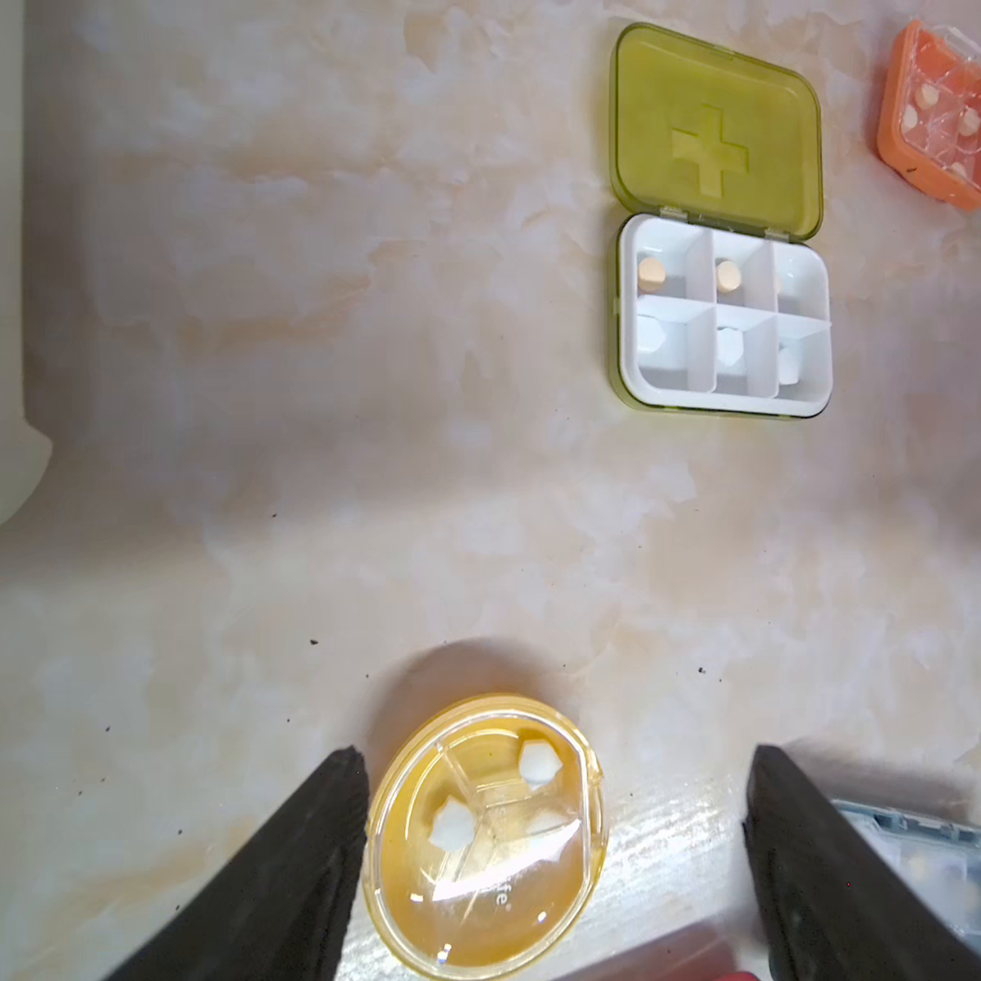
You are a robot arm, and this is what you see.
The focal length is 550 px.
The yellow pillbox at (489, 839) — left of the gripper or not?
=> yep
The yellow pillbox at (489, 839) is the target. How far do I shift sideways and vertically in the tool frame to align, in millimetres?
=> 17 to the left / 82 down
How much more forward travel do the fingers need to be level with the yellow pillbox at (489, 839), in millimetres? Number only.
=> 43
